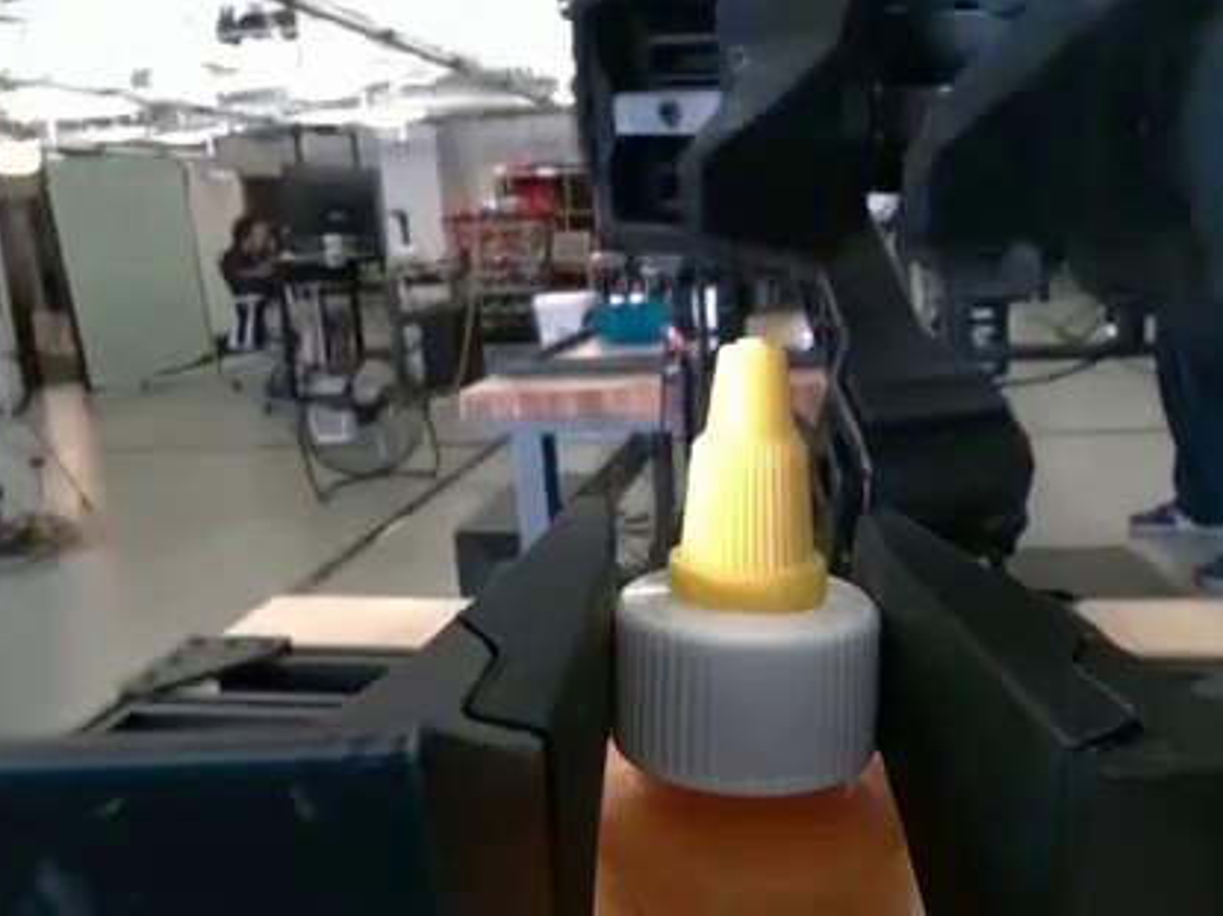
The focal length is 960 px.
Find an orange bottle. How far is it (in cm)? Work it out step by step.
Location: (747, 817)
Edge pixels: (620, 627), (876, 627)
Size in the image = 876 − 620 = 256 px
Actual size ≈ 2.4 cm
Depth = focal length × actual size ÷ size in the image = 960 × 2.4 ÷ 256 = 9.0 cm
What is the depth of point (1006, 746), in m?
0.069
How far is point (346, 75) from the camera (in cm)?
501.9
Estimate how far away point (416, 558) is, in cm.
312.7
